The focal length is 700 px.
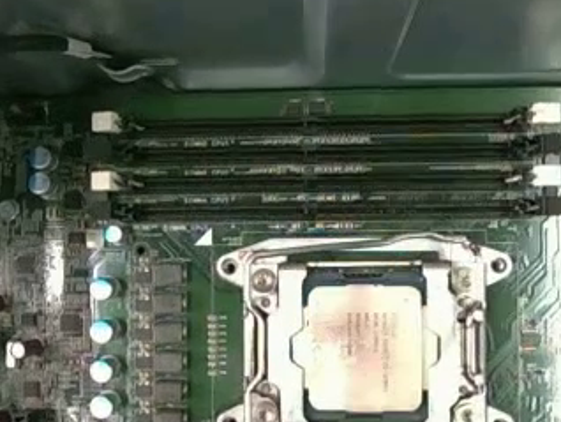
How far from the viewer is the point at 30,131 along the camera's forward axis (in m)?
0.257

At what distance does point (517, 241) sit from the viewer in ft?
0.808

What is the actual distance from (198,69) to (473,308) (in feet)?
0.403

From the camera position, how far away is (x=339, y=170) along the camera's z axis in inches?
9.69

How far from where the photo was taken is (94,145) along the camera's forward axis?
9.84 inches

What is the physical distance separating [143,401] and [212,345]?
0.032 metres

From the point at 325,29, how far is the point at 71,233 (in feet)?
0.391

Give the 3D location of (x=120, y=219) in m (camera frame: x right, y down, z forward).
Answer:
(-0.058, 0.003, 0.252)

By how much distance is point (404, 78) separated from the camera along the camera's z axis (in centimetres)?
24.0

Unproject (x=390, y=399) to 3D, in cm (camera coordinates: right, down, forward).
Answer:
(3.8, 6.5, 23.7)

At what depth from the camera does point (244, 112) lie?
0.841 feet

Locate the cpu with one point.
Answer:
(366, 346)

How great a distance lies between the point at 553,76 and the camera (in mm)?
241

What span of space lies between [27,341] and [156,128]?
0.090 m

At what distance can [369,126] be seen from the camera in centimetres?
24.7
